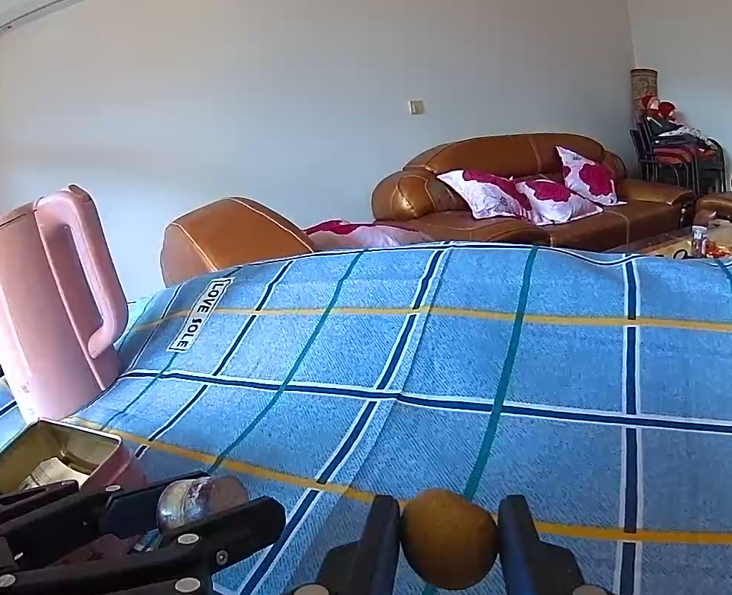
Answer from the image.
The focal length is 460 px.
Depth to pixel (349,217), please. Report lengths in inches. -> 104.3 inches
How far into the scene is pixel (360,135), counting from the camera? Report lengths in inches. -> 101.2 inches
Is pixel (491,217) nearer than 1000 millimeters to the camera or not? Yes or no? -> no
